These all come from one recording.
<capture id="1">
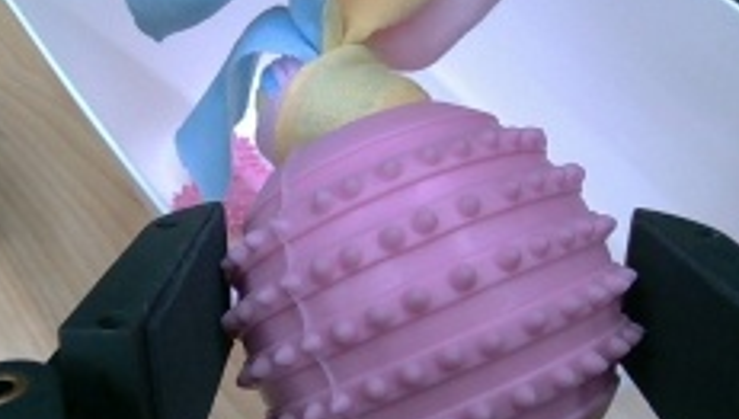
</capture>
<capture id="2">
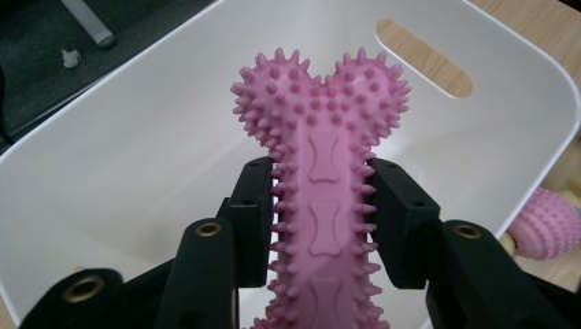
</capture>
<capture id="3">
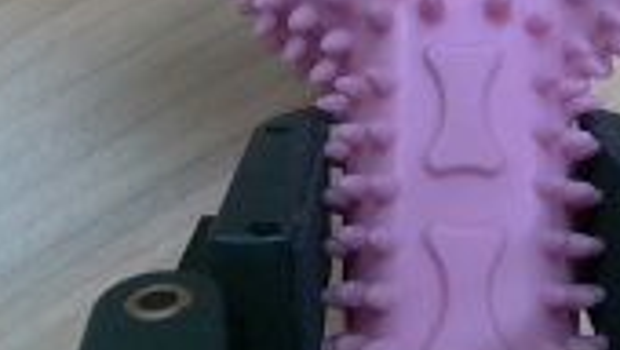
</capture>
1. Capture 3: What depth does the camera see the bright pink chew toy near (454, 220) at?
About 3.2 inches.
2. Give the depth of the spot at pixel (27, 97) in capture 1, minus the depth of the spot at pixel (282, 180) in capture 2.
12.2 inches.
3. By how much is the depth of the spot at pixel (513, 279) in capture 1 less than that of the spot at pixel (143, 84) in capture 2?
3.5 inches.
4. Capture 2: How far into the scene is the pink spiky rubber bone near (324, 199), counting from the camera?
About 3.4 inches.
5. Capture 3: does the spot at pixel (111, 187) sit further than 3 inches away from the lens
Yes.
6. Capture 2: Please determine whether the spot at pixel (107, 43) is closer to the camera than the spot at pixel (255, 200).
No.
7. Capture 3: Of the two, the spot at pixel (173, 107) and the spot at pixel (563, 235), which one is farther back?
The spot at pixel (173, 107).
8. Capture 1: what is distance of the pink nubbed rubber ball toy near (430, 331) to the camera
About 3.1 inches.
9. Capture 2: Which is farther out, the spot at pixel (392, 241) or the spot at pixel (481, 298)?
The spot at pixel (392, 241).
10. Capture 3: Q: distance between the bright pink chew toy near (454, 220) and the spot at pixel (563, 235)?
About 0.5 inches.
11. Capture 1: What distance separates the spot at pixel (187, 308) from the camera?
About 3.2 inches.
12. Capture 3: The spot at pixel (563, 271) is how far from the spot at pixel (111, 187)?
About 3.7 inches.
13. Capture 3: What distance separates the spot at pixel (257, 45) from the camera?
About 6.2 inches.
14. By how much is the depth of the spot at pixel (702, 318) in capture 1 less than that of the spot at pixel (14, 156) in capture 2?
2.3 inches.
